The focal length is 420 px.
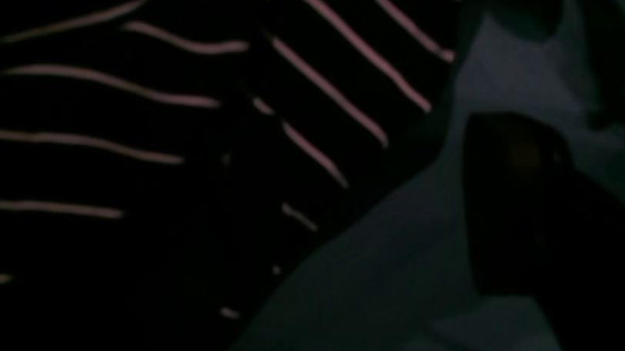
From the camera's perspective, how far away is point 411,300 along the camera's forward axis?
0.20 metres

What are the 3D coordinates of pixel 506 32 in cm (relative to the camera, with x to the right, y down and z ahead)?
(11.3, -8.4, 22.8)

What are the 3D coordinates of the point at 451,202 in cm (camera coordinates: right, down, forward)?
(7.3, 1.4, 21.0)

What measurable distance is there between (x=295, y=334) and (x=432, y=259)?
7.6cm

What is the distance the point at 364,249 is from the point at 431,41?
11.2cm

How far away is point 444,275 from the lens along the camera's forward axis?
0.20 m

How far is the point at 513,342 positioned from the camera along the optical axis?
0.19m

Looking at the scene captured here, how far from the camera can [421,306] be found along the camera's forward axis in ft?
0.66

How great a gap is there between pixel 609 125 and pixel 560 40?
5.8cm

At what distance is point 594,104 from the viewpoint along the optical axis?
0.717ft

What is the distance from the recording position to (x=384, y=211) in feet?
0.69

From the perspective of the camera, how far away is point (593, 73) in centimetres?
22.2

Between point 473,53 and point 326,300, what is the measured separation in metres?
0.16

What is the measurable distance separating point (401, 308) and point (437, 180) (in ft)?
0.22

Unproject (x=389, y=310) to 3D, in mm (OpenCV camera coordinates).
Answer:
(38, 67, 202)

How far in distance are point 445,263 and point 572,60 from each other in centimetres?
14.3

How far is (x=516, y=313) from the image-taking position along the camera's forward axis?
0.20m

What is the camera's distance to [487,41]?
8.98 inches
